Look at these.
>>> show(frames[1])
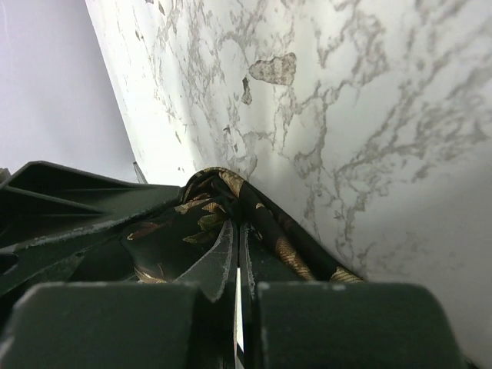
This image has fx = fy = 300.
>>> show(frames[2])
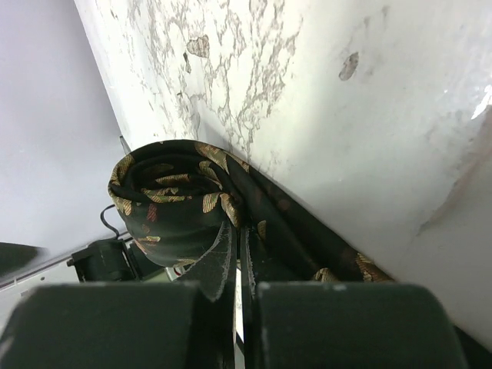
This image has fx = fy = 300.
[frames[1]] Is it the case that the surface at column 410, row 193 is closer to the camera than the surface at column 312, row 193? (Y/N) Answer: Y
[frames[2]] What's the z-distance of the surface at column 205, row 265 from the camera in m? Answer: Around 0.089 m.
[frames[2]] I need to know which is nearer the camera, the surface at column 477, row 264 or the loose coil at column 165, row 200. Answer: The surface at column 477, row 264, it seems.
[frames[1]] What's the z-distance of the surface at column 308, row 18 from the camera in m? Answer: 0.074 m from the camera.
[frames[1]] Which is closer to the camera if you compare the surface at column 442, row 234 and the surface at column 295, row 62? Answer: It looks like the surface at column 442, row 234 is nearer.
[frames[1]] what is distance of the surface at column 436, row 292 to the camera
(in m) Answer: Its depth is about 0.068 m.
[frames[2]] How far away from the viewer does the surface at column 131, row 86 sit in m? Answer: Approximately 0.316 m.
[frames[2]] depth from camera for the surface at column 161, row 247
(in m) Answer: Close to 0.153 m.
